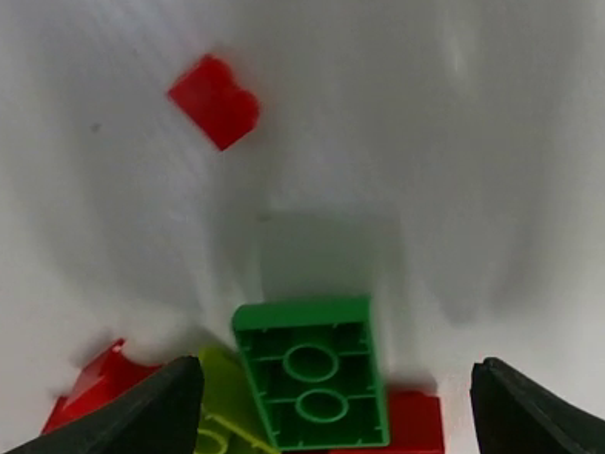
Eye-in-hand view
Depth-wise, which is further back, the point at (154, 325) or the point at (584, 71)? -> The point at (154, 325).
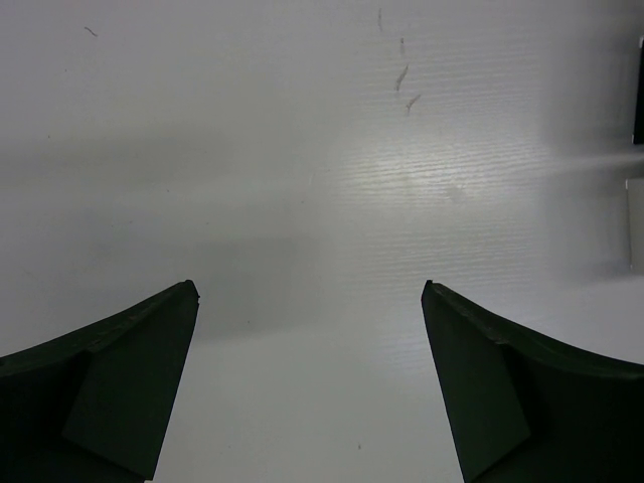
Depth-wise, which is further back, the point at (271, 414) or the point at (534, 363)? -> The point at (271, 414).
